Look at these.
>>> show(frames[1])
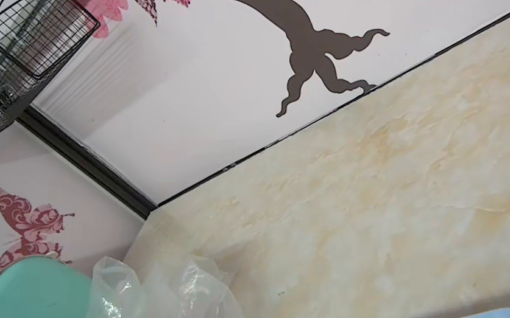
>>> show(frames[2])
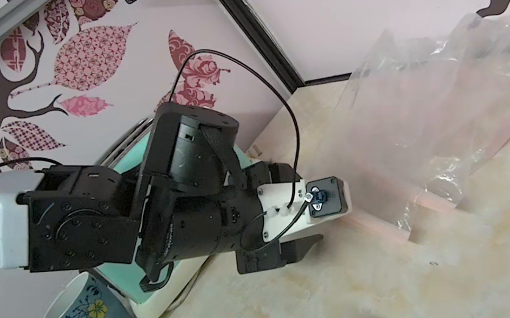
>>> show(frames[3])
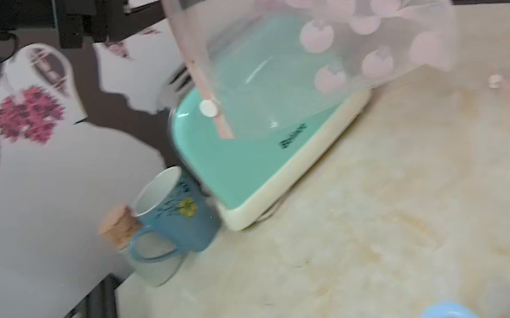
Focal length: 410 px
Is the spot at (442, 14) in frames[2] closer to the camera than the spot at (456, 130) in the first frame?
No
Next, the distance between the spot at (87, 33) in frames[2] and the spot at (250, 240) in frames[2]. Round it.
Roughly 54 cm
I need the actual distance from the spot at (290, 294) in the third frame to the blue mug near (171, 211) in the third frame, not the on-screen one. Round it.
Roughly 21 cm
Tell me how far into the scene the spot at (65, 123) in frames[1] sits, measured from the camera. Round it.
Roughly 95 cm
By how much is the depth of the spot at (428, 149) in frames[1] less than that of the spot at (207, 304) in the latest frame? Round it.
11 cm
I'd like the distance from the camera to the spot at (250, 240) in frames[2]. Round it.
Roughly 43 cm
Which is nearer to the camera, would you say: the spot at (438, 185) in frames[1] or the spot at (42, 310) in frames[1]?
The spot at (438, 185) in frames[1]
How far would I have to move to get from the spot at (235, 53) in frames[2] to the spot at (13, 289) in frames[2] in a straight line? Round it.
Roughly 56 cm
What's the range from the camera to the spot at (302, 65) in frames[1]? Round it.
Roughly 66 cm
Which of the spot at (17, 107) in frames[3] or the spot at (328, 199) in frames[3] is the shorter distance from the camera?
The spot at (328, 199) in frames[3]
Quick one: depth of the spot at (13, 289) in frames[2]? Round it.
Roughly 76 cm
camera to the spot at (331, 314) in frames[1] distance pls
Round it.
Roughly 39 cm
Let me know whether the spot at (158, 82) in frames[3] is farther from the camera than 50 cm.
Yes
